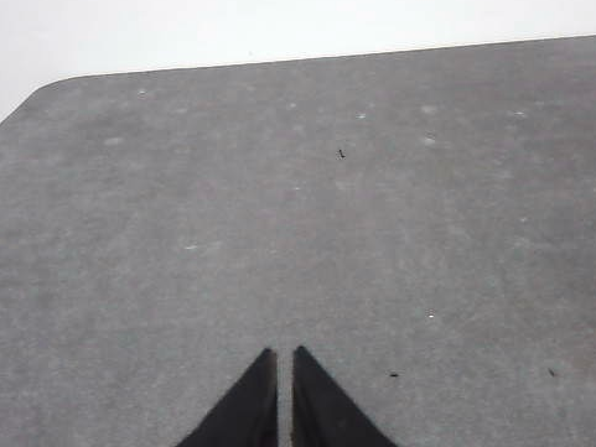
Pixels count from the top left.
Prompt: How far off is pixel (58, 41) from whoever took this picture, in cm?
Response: around 68.4cm

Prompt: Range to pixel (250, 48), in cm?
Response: around 70.4cm

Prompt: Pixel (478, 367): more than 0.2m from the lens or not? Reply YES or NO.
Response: YES

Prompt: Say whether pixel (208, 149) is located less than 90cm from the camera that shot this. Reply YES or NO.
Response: YES

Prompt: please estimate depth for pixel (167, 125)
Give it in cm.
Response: around 55.7cm

